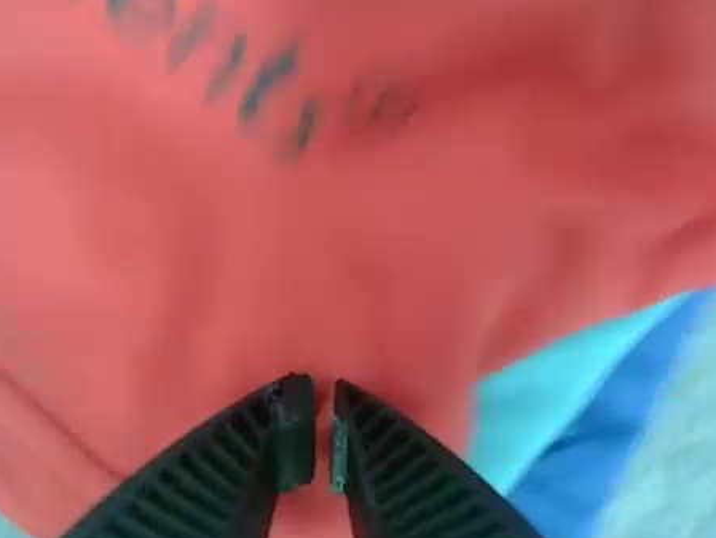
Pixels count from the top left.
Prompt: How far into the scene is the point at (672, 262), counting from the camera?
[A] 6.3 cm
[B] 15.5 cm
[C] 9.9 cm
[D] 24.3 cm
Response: [B]

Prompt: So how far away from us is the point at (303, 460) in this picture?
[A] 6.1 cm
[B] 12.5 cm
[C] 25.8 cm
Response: [B]

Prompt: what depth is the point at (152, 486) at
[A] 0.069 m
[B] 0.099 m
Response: [B]

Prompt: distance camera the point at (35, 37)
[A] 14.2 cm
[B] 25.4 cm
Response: [A]

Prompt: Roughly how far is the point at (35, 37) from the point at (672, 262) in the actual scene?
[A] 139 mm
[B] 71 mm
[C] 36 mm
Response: [A]

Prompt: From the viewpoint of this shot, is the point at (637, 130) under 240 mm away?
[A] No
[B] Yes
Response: [B]

